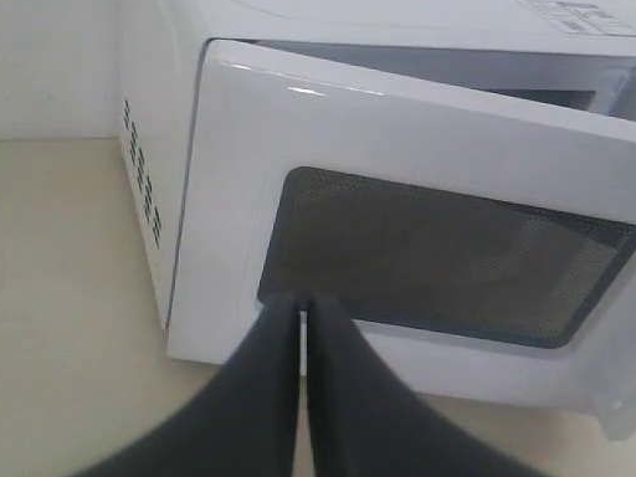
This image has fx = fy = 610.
For this image, is the door seen at 435,132 less than 78 centimeters away from the camera?
Answer:
Yes
Distance between pixel 293,107 and the door seen at 435,132 please
In cm, please.
Answer:
7.7 centimeters
whether pixel 260,378 is farther from the viewer than pixel 293,107
Answer:
No
Pixel 77,416 is it farther from camera than pixel 226,411?
Answer:
Yes
i need the depth for pixel 224,159
In cm, please.
Answer:
33.3 centimeters
